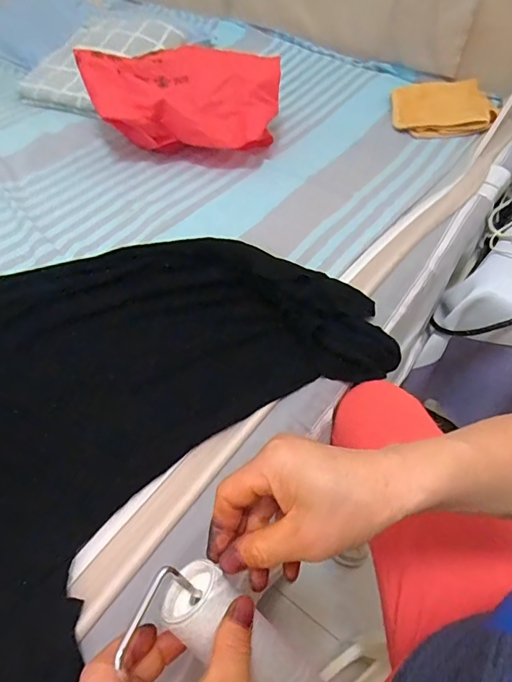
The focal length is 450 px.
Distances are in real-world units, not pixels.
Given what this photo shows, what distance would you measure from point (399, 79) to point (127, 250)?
31.90 inches

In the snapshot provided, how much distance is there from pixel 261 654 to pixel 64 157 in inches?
35.67

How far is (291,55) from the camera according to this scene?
1.17m

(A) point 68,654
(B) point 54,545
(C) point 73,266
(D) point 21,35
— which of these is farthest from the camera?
(D) point 21,35

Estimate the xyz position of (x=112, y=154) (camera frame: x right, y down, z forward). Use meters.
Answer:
(-0.281, -0.365, 0.886)

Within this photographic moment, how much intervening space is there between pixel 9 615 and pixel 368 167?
2.620 feet

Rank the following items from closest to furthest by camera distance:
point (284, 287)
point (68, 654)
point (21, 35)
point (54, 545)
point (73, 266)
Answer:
point (68, 654)
point (54, 545)
point (284, 287)
point (73, 266)
point (21, 35)

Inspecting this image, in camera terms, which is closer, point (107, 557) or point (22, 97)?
point (107, 557)

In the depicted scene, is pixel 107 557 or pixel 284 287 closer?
pixel 107 557

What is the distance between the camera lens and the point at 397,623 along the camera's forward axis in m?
0.44

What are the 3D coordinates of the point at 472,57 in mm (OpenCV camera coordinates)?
(474, -622, 990)

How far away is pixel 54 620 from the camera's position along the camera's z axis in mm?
370

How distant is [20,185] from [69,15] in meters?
0.61

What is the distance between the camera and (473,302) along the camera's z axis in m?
0.74

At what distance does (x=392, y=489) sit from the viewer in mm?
263

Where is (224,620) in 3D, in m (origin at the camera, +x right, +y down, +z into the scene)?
(-0.018, 0.160, 0.258)

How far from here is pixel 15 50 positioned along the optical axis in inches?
45.76

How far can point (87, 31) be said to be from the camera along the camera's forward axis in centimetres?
105.7

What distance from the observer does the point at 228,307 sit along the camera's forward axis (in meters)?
0.58

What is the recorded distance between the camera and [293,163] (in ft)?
2.90

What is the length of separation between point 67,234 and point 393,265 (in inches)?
20.08

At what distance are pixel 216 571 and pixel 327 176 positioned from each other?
67.9 centimetres

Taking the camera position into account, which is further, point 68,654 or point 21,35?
point 21,35
